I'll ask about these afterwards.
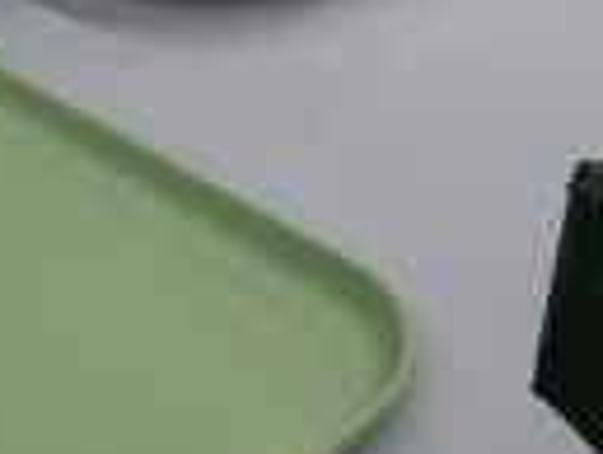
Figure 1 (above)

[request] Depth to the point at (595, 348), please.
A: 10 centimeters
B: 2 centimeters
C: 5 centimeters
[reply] A
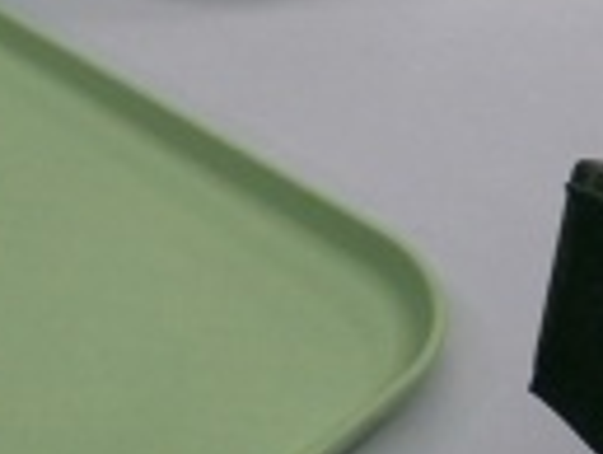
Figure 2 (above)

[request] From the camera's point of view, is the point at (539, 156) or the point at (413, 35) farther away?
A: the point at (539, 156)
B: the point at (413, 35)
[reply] B
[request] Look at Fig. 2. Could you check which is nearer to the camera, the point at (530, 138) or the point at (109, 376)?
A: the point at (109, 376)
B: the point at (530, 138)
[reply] A
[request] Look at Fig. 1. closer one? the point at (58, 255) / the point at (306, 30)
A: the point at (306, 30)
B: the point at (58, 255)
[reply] B
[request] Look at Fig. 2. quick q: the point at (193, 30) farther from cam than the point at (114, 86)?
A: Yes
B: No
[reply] A
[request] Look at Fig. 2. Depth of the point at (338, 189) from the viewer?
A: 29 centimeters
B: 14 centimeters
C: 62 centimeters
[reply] A
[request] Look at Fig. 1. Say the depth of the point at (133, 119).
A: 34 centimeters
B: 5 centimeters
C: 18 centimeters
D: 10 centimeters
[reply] A
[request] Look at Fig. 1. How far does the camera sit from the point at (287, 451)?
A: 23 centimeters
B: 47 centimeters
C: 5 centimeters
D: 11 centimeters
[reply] A
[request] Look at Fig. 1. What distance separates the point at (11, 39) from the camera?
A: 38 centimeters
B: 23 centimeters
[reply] A
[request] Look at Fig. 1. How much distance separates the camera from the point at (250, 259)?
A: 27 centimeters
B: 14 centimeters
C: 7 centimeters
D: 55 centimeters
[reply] A
